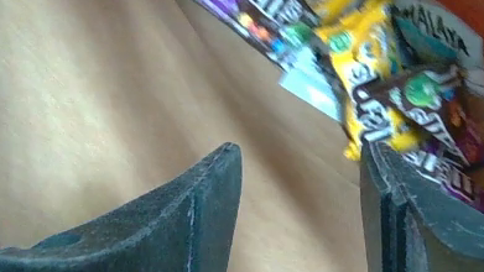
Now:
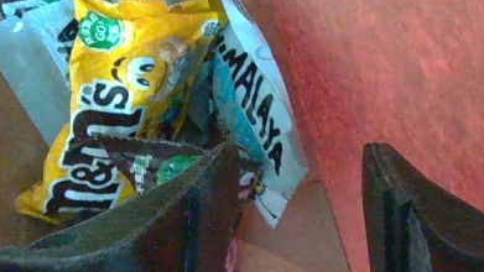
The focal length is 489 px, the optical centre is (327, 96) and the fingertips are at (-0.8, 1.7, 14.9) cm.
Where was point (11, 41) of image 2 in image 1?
[294, 79]
